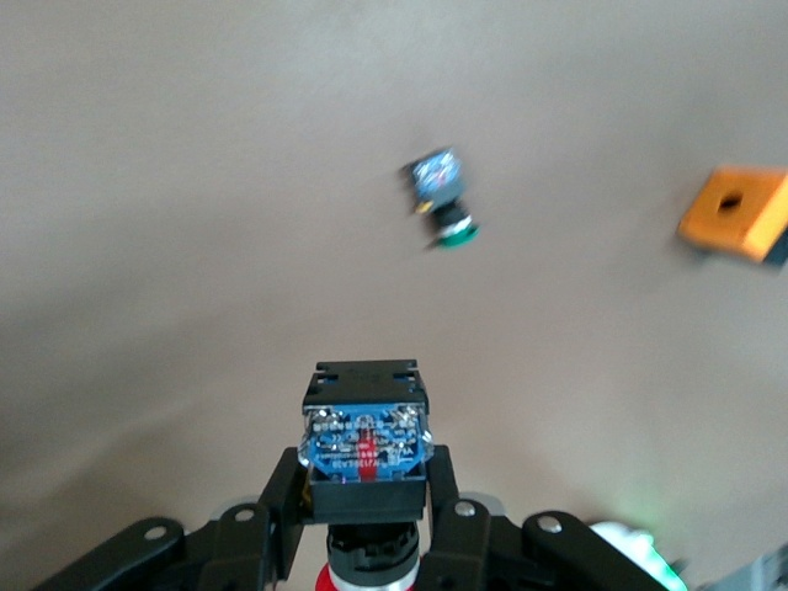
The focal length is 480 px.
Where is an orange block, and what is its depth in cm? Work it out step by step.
Position in the image: (736, 216)
Endpoints: (726, 250), (748, 168)
Size in pixels = sqrt((748 - 726)^2 + (250 - 168)^2) = 85 px
Actual size: about 8.3 cm
Depth = focal length * actual size / size in pixels = 480 * 8.3 / 85 = 46.9 cm
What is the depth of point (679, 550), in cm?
69.0
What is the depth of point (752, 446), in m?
0.660
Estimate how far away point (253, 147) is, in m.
0.365
